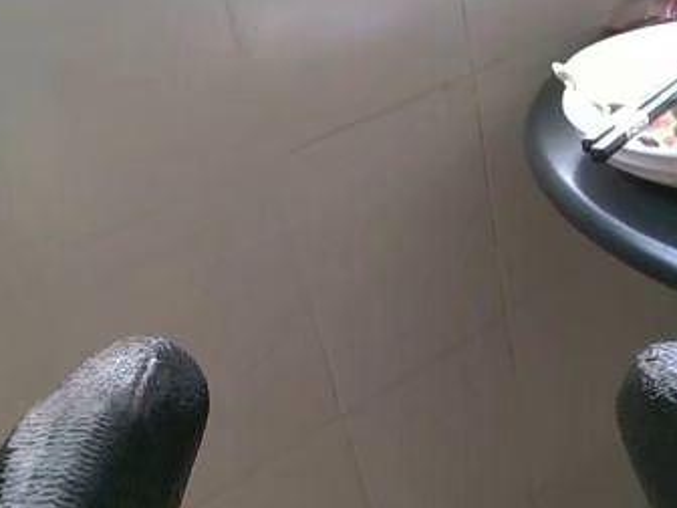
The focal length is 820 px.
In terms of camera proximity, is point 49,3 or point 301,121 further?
point 301,121

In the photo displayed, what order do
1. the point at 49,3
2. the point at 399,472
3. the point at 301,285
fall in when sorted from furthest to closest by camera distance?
the point at 399,472, the point at 301,285, the point at 49,3

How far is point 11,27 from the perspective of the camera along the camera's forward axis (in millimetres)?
439

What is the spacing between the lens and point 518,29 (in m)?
0.631

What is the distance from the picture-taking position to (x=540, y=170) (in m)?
0.489

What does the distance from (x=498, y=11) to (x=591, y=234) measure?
0.260 m

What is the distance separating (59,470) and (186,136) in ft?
1.495

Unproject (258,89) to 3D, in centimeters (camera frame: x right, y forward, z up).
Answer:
(-5.1, 52.8, 10.5)

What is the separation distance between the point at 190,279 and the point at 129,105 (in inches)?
4.69

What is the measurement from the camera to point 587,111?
41.6 cm

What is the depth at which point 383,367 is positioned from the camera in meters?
0.664

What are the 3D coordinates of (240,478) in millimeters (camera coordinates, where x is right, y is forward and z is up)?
(-74, 616, -170)

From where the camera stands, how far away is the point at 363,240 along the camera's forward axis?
61.0 centimetres

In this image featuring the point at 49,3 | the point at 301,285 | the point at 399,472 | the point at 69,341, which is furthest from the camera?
the point at 399,472

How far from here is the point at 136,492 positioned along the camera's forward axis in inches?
3.02

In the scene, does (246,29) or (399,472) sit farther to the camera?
(399,472)

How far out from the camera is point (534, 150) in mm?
512

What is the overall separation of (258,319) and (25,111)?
210 millimetres

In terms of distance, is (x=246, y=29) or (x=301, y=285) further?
(x=301, y=285)

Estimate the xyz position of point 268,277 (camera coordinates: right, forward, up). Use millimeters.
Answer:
(-48, 573, -16)

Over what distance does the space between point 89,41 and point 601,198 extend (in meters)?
0.292

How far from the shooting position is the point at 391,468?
713mm

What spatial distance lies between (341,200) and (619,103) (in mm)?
231
